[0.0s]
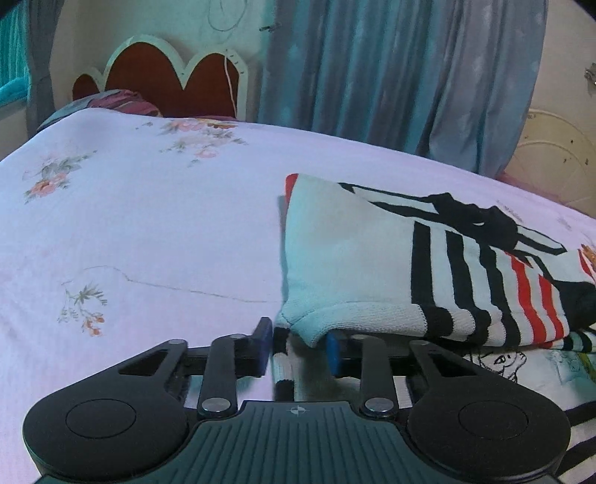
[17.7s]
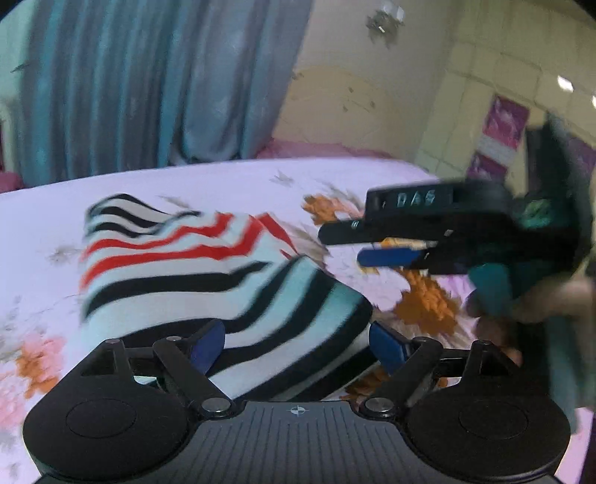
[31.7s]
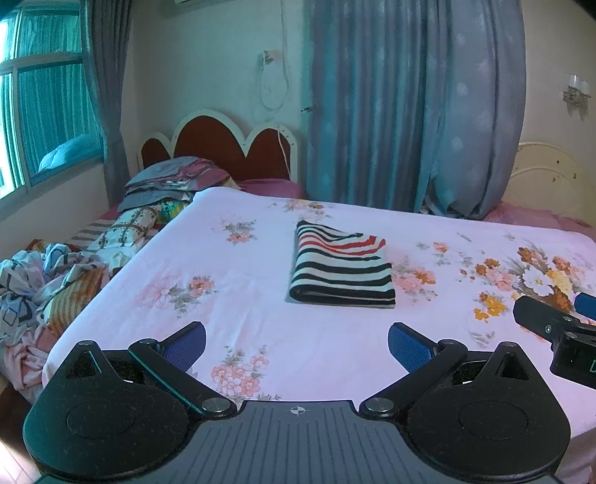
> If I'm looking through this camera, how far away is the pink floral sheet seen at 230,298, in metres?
0.562
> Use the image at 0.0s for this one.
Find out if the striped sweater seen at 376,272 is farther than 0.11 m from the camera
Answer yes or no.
yes
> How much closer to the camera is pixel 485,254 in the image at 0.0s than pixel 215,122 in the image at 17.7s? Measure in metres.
1.081
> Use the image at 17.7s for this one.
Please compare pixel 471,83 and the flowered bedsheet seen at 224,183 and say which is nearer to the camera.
flowered bedsheet seen at 224,183
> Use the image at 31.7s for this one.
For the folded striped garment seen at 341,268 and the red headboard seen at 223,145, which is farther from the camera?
red headboard
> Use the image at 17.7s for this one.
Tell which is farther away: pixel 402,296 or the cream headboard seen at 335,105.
cream headboard seen at 335,105
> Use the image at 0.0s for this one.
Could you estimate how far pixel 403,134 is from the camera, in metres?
1.362
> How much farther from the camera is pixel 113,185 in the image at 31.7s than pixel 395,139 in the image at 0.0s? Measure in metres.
0.439
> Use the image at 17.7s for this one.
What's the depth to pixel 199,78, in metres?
1.130
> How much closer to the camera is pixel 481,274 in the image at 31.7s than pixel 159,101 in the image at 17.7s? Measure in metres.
0.503
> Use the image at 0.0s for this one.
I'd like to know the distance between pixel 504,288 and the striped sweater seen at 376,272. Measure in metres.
0.131
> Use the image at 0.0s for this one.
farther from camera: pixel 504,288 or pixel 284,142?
pixel 284,142
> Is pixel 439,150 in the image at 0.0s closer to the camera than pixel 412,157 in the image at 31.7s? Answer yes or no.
yes
